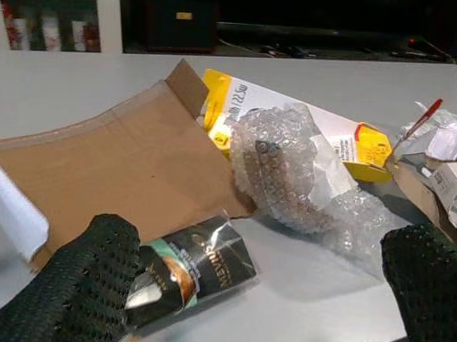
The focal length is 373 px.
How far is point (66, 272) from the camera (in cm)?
6.9
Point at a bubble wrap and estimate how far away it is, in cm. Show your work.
Pixel: (293, 176)
Opposite edges: (280, 222), (344, 166)
Size in pixels = √((344 - 280)² + (222 - 166)²) = 85 px
Actual size ≈ 5.6 cm
Distance from the camera = focal length · actual size / size in pixels = 373 · 5.6 / 85 = 24.6 cm
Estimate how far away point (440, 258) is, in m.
0.076
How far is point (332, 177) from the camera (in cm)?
23.2
